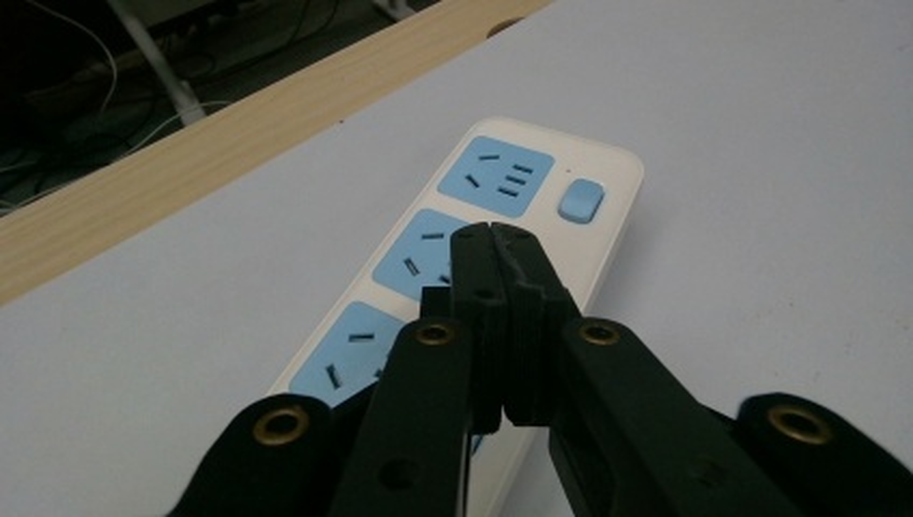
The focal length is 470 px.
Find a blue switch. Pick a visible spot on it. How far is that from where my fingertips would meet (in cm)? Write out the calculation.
Where the fingertips would meet: at (498, 267), depth: about 11.2 cm
Blue switch: at (582, 201), depth: about 16.2 cm
Ahead = object depth - fingertip depth = 16.2 - 11.2 = 5.0 cm
Right of the fingertips: about 3.4 cm
Down from the fingertips: about -2.2 cm
Distance = sqrt(ahead^2 + right^2 + down^2) = sqrt(5.0^2 + 3.4^2 + (-2.2)^2) = 6.4 cm
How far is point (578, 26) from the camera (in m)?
0.280
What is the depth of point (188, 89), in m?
1.323
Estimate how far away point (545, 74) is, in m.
0.255
